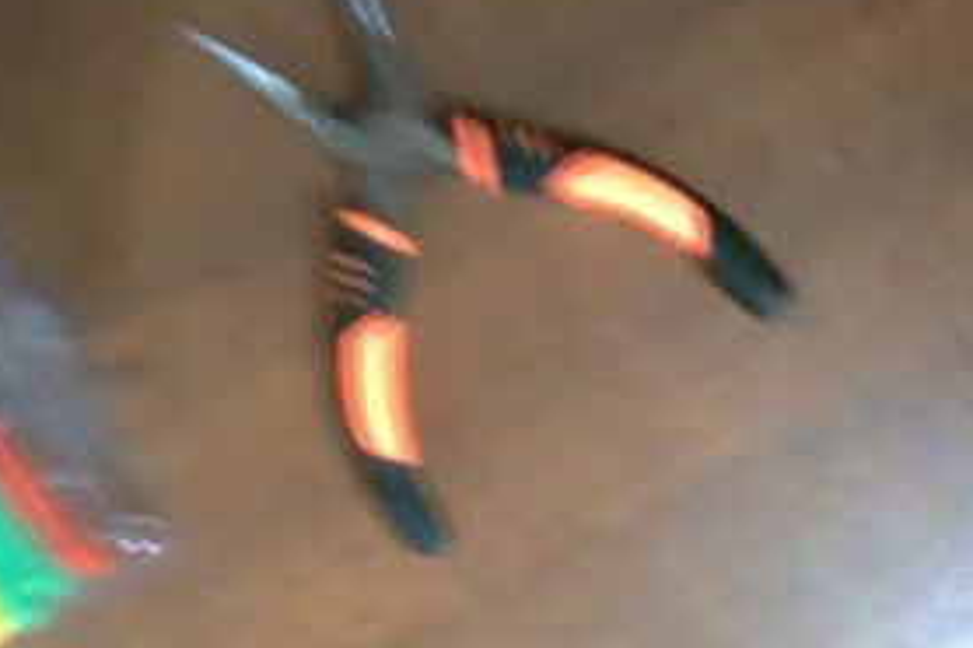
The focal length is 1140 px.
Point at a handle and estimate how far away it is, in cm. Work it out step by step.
Position in the image: (519, 155)
Edge pixels: (444, 120), (784, 277)
Size in pixels = √((784 - 444)² + (277 - 120)²) = 374 px
Physical size ≈ 9.6 cm
Distance from the camera = focal length · physical size / size in pixels = 1140 · 9.6 / 374 = 29.3 cm
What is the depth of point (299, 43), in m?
0.305
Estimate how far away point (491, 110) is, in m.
0.298
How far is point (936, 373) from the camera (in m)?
0.285
